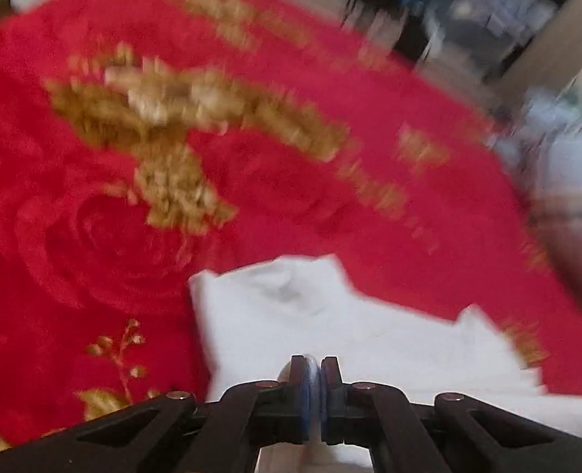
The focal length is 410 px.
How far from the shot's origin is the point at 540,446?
0.060 m

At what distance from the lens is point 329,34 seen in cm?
129.9

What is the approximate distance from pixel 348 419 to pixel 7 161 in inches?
15.92

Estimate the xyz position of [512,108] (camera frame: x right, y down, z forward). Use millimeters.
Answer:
(1300, -789, 2095)

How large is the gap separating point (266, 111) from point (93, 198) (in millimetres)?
379

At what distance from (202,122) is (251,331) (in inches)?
13.16

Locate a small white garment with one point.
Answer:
(349, 333)

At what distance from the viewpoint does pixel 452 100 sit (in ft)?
5.342

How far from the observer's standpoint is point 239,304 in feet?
1.147

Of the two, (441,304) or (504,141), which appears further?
(504,141)

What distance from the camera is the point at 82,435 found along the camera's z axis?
2.70 inches

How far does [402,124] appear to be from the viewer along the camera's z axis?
3.299ft

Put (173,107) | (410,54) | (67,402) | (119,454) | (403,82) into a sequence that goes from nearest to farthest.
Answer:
(119,454) < (67,402) < (173,107) < (403,82) < (410,54)

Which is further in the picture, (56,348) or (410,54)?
(410,54)

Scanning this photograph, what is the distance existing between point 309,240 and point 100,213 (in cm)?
24.0

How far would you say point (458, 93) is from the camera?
2113mm

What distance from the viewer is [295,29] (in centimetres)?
113.2

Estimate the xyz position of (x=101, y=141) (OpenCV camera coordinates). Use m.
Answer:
(-0.216, -0.110, 0.422)
